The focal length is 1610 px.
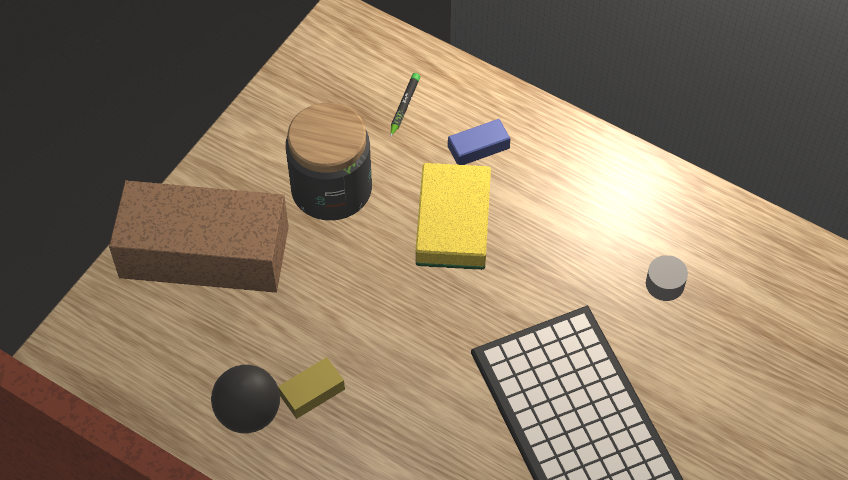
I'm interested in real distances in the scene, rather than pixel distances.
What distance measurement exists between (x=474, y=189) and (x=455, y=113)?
12.6cm

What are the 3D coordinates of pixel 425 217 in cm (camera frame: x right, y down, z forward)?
(0.2, -2.3, 167.8)

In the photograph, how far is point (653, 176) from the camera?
5.712 ft

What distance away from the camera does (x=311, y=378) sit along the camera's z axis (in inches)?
62.60

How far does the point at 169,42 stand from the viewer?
2.98 meters

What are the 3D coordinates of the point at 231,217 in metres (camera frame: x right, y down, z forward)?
(-0.196, -0.023, 1.639)

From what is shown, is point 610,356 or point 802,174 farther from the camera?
point 802,174

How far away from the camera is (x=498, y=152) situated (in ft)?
5.76

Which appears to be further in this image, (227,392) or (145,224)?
(145,224)

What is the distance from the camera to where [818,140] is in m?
2.07

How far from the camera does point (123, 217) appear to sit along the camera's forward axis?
1.64 m

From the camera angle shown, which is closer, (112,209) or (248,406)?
(248,406)

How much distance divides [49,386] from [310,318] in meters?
0.65

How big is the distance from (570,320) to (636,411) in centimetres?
11.8

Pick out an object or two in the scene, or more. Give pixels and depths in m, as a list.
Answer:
- box [200, 236]: 1.627 m
- jar [329, 161]: 1.626 m

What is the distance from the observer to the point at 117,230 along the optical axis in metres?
1.63

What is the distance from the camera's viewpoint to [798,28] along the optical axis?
1.93 m

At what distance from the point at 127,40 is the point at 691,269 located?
159.4 cm
